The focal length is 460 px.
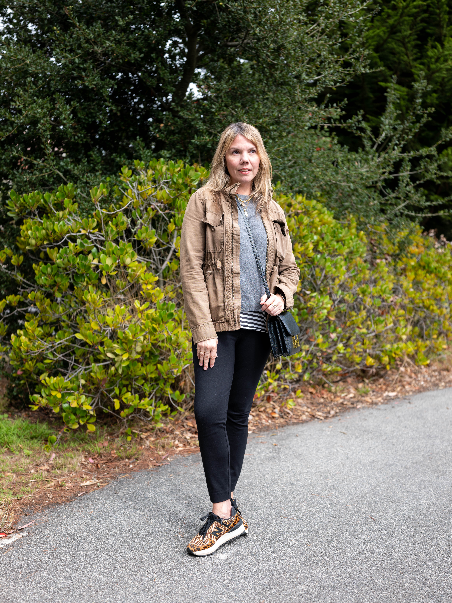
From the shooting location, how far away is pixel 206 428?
2.35 metres

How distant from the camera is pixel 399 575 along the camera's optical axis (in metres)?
2.26

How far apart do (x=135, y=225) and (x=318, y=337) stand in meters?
2.21

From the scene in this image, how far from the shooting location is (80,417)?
3.58m

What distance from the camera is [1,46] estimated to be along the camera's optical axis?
4.11 meters

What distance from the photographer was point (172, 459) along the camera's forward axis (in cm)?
358

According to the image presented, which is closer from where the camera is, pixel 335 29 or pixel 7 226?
pixel 7 226

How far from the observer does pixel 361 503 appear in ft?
9.70

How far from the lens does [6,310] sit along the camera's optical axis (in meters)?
4.41

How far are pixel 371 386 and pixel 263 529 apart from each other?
348 cm

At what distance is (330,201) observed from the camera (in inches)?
246

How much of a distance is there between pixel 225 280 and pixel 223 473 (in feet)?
3.33

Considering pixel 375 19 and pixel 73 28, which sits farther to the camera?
pixel 375 19

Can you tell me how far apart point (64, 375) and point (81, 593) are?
253 cm

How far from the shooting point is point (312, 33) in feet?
16.2

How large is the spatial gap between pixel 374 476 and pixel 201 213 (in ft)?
7.64

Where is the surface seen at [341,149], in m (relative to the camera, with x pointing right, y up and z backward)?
(1.91, 2.50, -7.54)

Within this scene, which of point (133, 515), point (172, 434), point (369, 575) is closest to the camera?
point (369, 575)

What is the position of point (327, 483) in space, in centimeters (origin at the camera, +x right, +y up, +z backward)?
(72, -129, -324)

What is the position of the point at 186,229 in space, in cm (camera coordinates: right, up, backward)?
(-21, 38, -243)

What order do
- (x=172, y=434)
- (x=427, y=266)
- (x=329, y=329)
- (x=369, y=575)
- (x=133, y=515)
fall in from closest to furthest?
(x=369, y=575) < (x=133, y=515) < (x=172, y=434) < (x=329, y=329) < (x=427, y=266)

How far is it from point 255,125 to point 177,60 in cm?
118

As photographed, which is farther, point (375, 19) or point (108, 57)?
point (375, 19)
